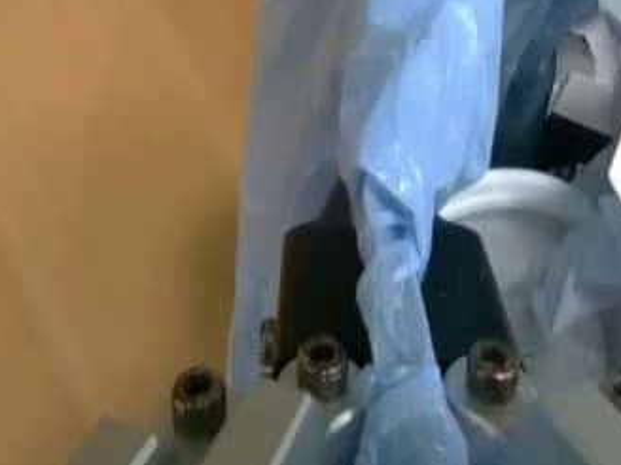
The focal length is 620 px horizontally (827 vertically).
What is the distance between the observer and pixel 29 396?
0.404 meters

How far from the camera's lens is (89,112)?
48.5cm

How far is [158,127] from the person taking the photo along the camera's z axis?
491 mm

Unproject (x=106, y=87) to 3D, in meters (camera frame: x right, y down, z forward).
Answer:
(-0.164, -0.088, 0.496)

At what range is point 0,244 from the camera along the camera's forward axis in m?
0.435

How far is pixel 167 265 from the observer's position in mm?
452

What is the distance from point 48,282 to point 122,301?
52 mm

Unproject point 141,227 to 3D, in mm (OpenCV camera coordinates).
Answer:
(-126, -3, 459)

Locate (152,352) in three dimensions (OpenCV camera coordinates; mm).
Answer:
(-109, 62, 427)

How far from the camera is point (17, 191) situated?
17.75 inches

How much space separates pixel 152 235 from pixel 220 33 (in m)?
0.159

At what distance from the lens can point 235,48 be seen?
533 millimetres

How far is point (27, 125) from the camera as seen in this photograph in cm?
47.1

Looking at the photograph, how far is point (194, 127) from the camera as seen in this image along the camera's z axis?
497 millimetres
